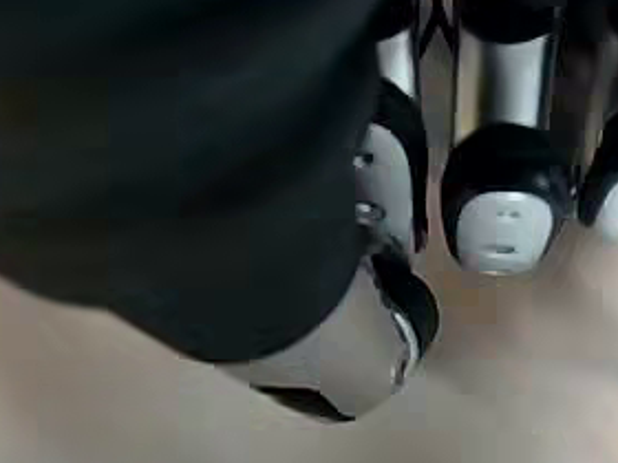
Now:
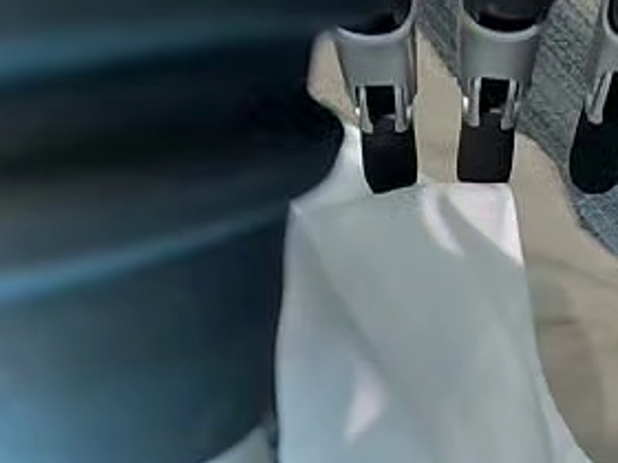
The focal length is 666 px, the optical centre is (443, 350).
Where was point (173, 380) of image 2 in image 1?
on the gripper
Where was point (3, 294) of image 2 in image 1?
moved
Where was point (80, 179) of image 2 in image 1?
on the gripper
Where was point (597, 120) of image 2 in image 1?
on the gripper
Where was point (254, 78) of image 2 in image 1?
on the gripper
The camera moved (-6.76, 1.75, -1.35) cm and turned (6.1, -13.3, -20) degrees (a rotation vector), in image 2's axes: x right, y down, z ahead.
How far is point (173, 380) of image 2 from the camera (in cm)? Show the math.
In image 1: it moves with the camera, so can't triangulate
Depth ≈ 5.8 cm
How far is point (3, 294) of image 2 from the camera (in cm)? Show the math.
In image 1: it moved, so can't triangulate
Depth ≈ 4.9 cm
